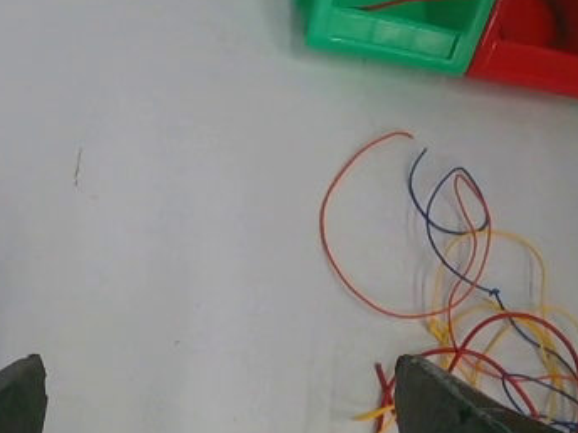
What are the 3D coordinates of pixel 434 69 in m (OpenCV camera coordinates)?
(0.102, -0.103, 0.495)

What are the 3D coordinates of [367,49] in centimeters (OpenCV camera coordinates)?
(5.3, -11.4, 47.5)

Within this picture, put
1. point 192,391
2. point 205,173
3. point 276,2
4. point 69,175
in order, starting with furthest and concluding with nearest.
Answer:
1. point 276,2
2. point 205,173
3. point 69,175
4. point 192,391

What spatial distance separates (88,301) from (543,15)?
440 mm

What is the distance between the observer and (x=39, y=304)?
1.178ft

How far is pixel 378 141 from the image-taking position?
481 mm

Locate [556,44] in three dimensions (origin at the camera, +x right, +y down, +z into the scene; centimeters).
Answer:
(21.6, -13.8, 57.3)

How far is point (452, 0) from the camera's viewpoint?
505 mm

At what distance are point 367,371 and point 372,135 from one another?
0.17 m

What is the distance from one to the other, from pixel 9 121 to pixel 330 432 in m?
0.27

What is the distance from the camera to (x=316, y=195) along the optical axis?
0.45m

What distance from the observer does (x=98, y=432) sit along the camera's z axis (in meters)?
0.34

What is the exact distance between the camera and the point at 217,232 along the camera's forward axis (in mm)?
413

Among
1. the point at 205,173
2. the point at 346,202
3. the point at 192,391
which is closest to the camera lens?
the point at 192,391

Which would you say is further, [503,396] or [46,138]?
[503,396]

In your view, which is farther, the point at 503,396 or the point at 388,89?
the point at 388,89

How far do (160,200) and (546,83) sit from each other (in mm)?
302

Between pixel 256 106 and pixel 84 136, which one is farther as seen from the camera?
pixel 256 106

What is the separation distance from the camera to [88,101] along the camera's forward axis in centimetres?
41.8

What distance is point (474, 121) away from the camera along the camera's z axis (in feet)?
1.70

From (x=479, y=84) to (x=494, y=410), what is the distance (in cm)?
45.7

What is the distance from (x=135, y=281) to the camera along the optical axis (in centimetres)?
38.3

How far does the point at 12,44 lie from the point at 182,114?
11.6cm
